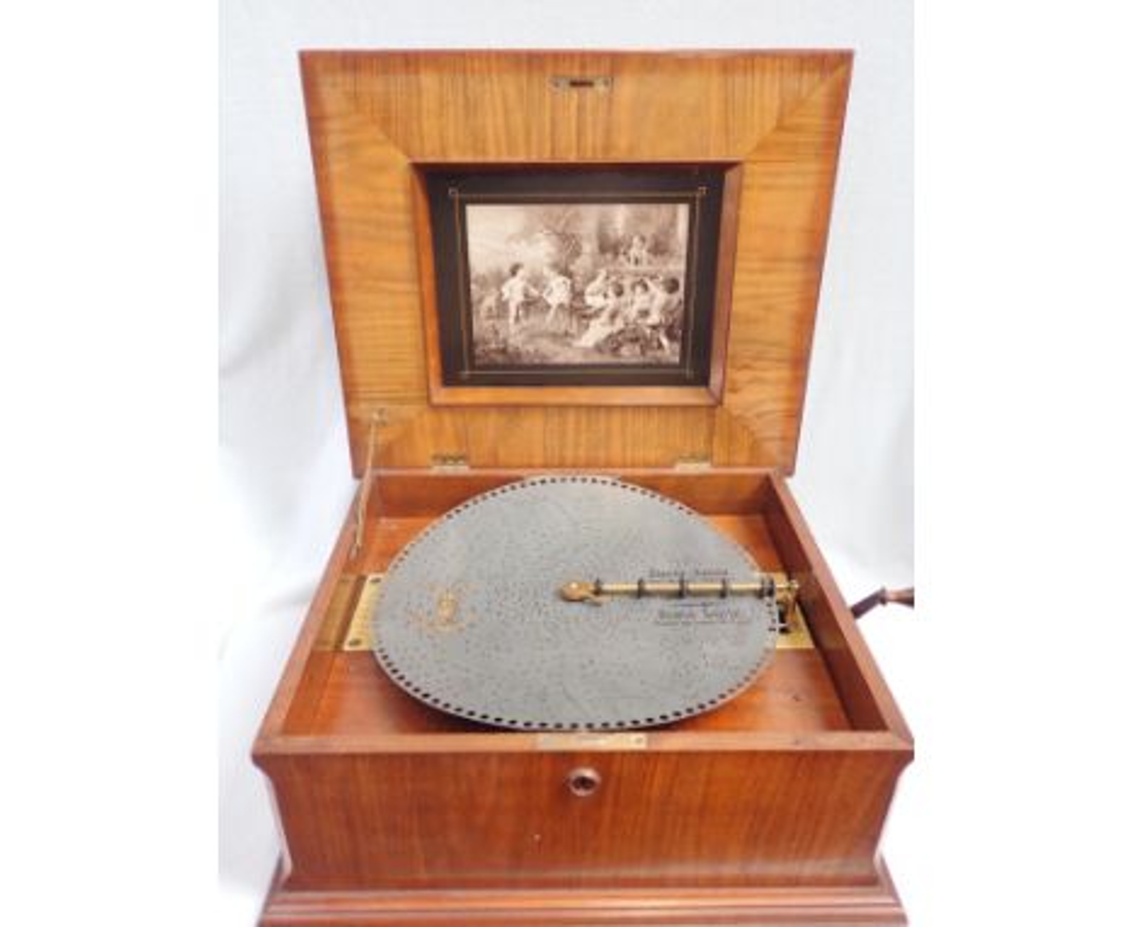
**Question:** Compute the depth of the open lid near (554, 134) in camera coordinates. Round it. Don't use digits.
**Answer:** One hundred twenty-six centimetres

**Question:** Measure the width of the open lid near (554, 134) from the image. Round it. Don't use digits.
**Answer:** Fifty centimetres

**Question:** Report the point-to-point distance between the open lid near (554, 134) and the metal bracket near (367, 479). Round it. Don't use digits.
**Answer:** Forty-one centimetres

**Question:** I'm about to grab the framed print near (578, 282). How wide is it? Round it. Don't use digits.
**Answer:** Thirty-two centimetres

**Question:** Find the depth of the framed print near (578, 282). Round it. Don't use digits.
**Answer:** One hundred thirty-seven centimetres

